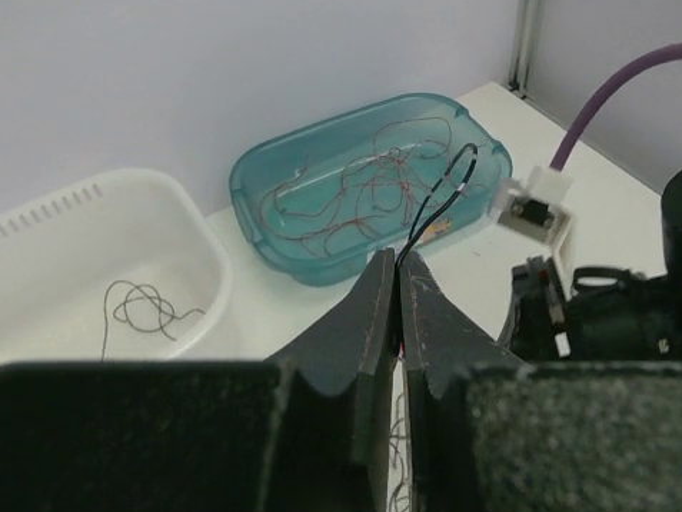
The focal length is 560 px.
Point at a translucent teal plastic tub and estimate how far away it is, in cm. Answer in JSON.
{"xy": [332, 192], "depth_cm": 84.1}
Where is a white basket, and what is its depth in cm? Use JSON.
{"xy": [26, 278], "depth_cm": 66.5}
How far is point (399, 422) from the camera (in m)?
0.045
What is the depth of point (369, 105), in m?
0.882
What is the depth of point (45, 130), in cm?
61.4
